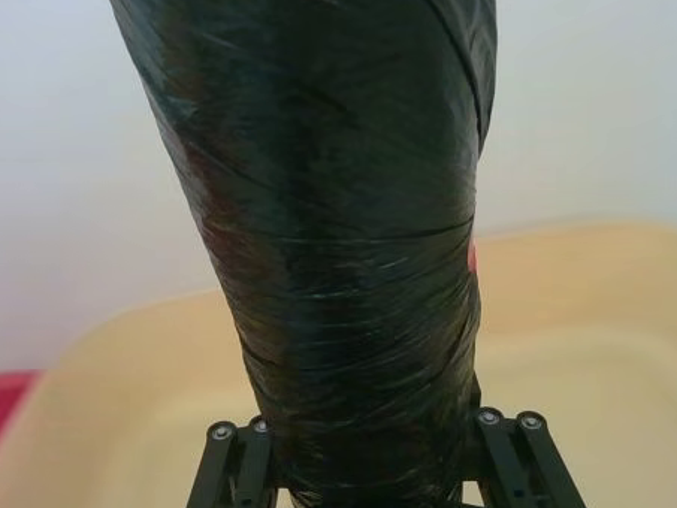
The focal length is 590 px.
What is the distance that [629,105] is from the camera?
0.310m

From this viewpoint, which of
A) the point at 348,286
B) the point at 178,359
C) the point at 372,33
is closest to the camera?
the point at 372,33

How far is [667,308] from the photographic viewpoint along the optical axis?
32.0 cm

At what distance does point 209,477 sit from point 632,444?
0.805ft

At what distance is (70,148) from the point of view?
32.4 cm

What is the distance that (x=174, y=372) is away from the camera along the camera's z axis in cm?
36.5

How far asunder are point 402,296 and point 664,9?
0.264 m

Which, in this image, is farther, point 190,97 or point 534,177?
point 534,177

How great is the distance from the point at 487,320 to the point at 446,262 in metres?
0.280

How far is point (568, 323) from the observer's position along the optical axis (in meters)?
0.360

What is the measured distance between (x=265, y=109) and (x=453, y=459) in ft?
0.308

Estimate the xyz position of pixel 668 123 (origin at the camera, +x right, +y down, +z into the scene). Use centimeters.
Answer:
(18.1, -7.2, 31.6)

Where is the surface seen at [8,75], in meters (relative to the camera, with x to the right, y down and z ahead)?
(-0.168, -0.091, 0.299)

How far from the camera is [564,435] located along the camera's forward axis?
0.312 metres

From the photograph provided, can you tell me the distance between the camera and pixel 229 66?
0.070 m

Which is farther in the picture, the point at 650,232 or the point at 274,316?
the point at 650,232

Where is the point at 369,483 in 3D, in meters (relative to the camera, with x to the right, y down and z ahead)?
(0.006, 0.046, 0.119)

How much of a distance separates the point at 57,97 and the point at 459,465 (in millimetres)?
275

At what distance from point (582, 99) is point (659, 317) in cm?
13.0

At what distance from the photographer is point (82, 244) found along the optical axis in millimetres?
363

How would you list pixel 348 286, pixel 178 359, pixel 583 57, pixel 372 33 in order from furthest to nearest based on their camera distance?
pixel 178 359
pixel 583 57
pixel 348 286
pixel 372 33

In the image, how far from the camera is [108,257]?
36.8 centimetres

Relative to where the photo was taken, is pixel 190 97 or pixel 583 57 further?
pixel 583 57
